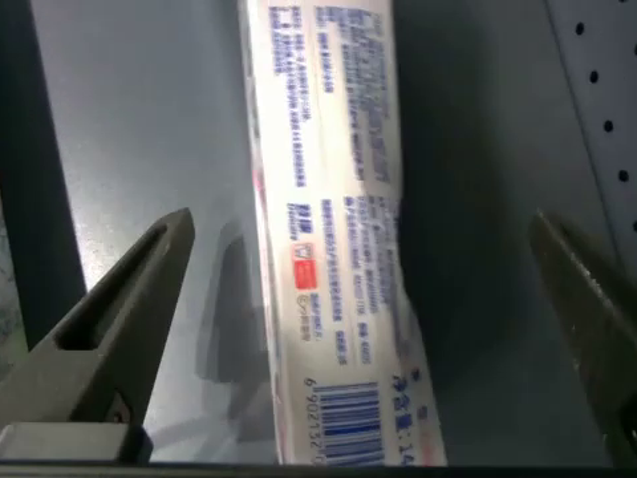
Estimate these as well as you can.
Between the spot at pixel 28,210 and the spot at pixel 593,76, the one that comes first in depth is the spot at pixel 28,210.
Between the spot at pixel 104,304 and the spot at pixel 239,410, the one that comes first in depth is the spot at pixel 104,304.
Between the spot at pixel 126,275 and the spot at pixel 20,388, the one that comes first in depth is the spot at pixel 20,388.
